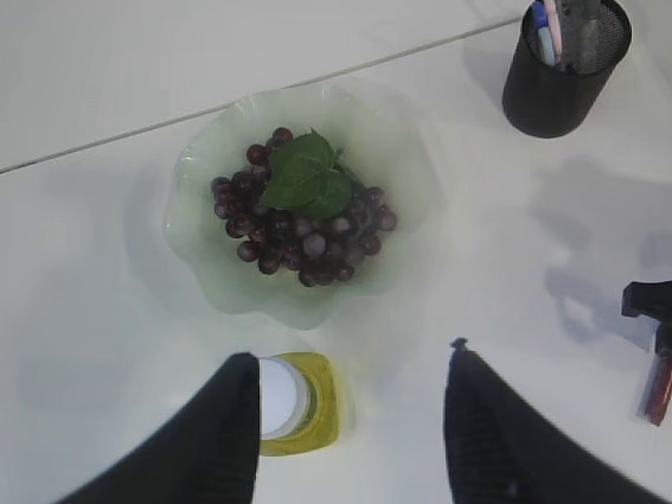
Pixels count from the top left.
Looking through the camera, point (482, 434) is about 3.7 inches away.
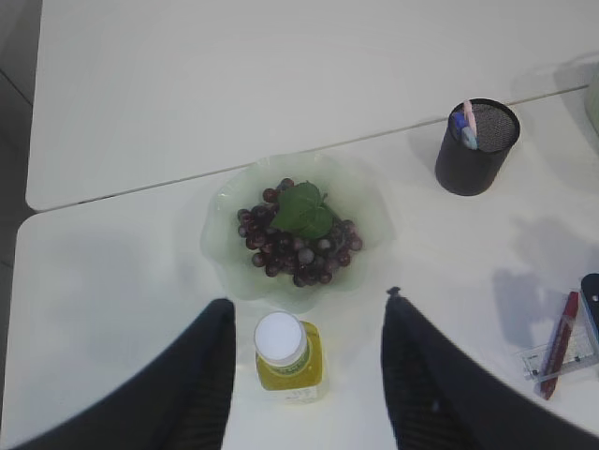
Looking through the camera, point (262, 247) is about 22.0 inches away.
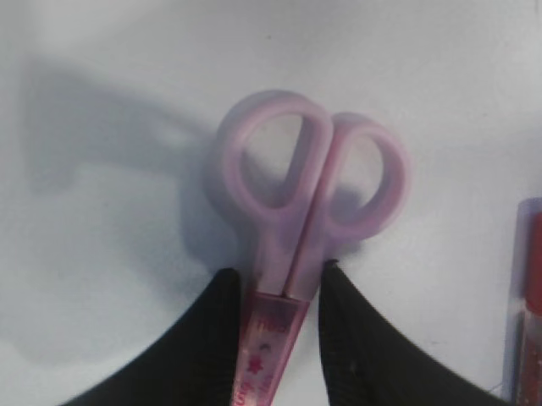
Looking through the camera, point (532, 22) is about 4.6 inches away.
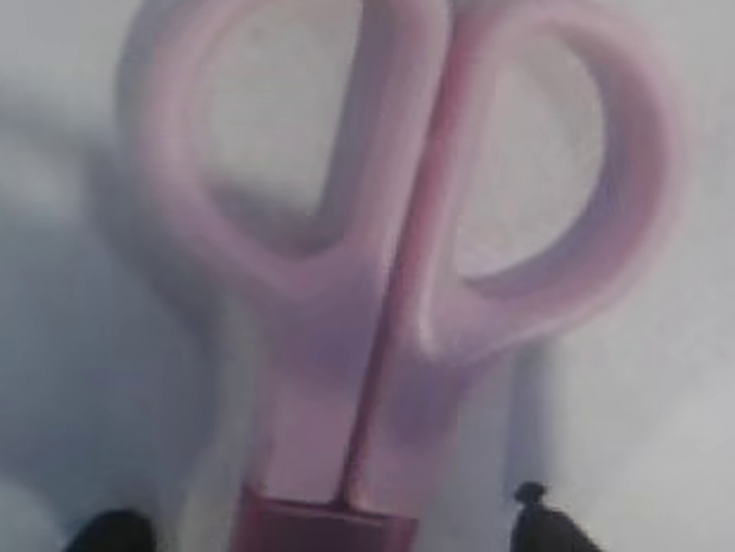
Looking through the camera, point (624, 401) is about 5.0 inches away.
